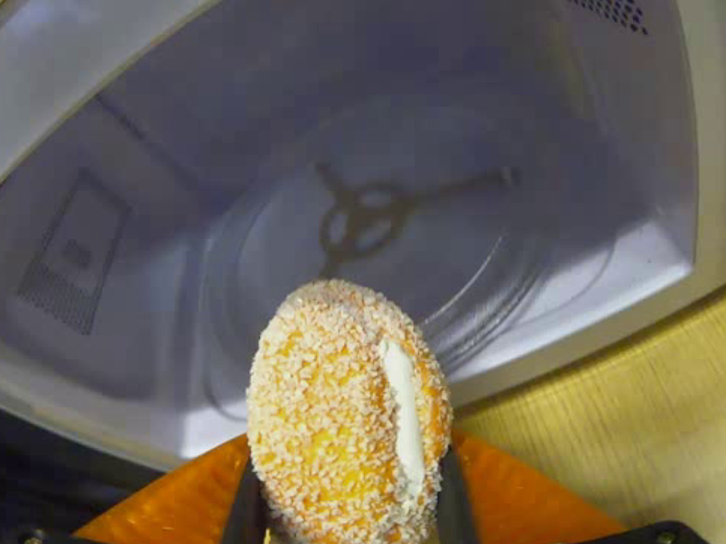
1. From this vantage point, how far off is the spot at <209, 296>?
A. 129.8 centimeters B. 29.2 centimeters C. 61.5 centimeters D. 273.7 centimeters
B
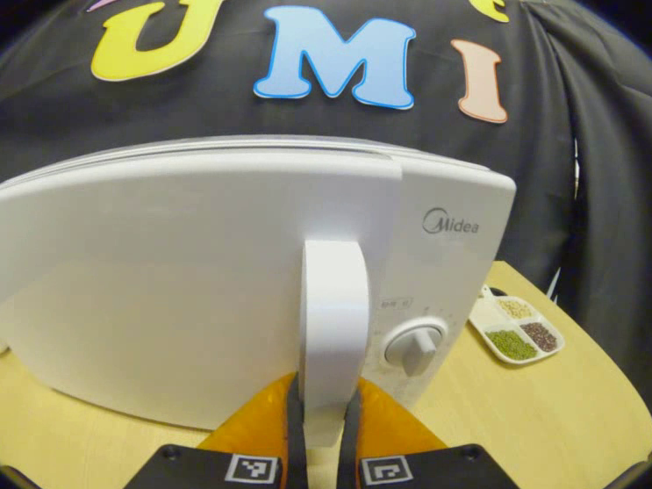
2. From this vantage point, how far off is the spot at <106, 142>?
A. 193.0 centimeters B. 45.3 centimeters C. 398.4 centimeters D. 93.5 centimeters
B
